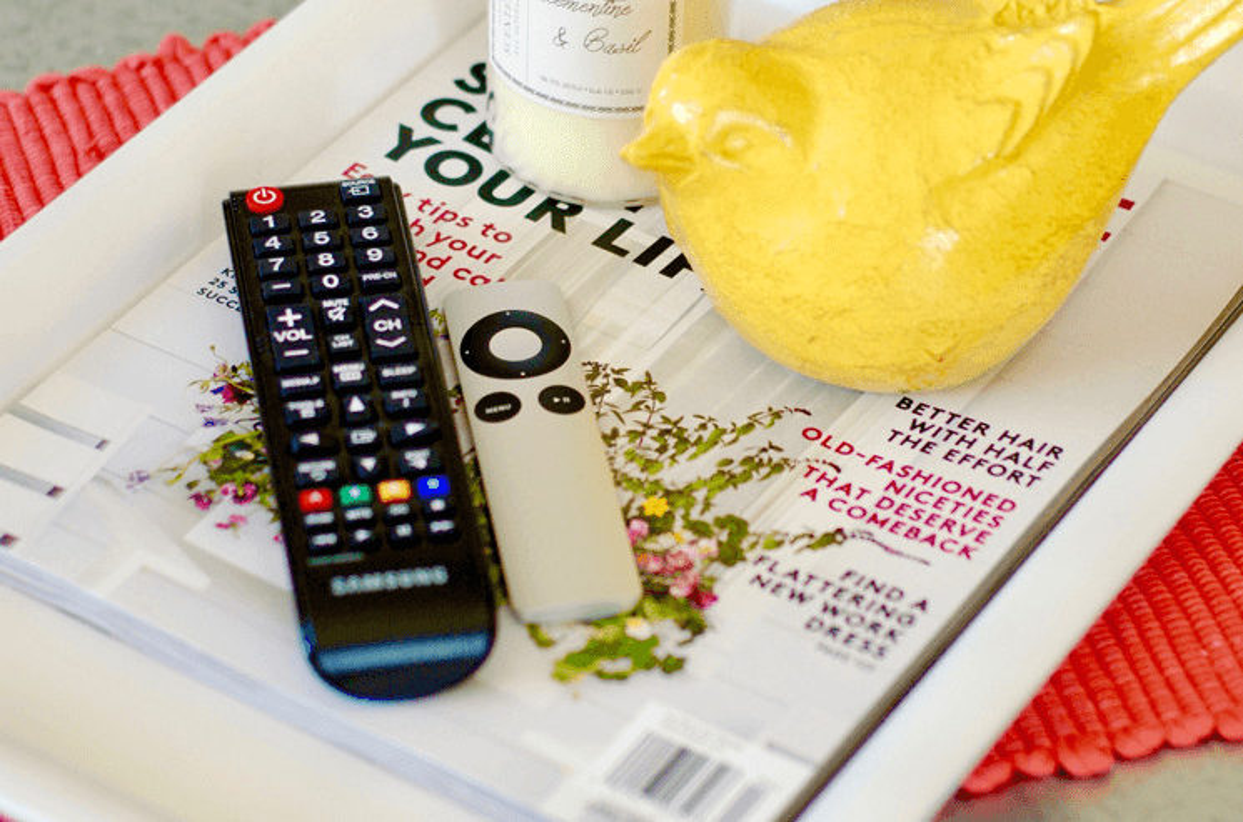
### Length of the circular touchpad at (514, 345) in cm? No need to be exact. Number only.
3

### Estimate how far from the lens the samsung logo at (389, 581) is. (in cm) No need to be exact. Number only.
60

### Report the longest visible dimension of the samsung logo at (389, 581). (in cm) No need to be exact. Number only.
3

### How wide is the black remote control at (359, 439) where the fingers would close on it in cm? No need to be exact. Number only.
5

